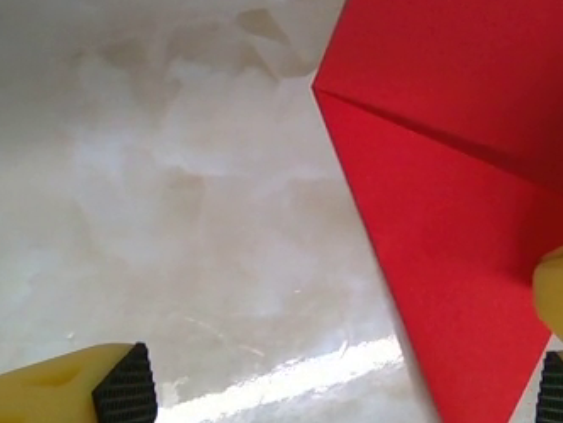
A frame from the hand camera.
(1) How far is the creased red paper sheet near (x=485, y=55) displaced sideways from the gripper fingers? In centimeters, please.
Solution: 4.4 cm right
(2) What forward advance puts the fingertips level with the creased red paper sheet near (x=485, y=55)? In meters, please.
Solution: 0.132 m
